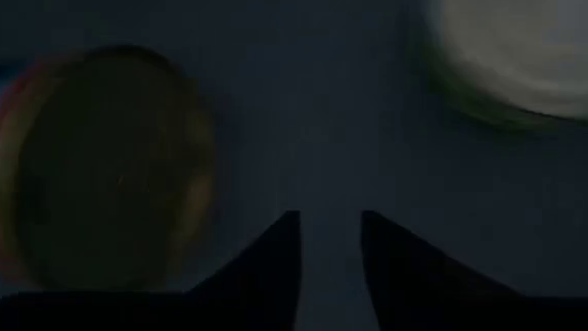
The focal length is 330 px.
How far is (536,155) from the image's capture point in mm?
133

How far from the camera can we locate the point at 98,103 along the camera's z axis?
0.11 meters

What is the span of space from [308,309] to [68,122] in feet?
0.38

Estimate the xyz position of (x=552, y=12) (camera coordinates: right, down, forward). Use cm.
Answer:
(8.2, -4.9, 10.3)

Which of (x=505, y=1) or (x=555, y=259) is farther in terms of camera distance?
(x=555, y=259)

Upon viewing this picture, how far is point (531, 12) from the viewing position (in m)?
0.10

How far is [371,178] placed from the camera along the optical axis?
145mm

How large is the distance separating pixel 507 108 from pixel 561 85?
0.054ft

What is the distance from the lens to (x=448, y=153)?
5.50 inches

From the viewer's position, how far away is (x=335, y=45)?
0.506 ft

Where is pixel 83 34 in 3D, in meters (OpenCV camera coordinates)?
(-0.117, -0.073, 0.185)

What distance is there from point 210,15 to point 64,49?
0.09 meters

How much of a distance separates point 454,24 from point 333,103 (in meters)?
0.06

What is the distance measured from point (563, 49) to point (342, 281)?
0.380ft

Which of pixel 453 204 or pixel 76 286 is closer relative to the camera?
pixel 76 286

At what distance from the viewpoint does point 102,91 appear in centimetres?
11.1

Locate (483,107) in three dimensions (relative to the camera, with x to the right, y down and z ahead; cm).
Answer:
(6.8, -2.1, 11.8)

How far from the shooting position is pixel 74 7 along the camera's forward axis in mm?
188

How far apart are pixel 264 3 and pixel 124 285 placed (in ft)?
0.46

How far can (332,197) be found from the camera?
0.485 feet
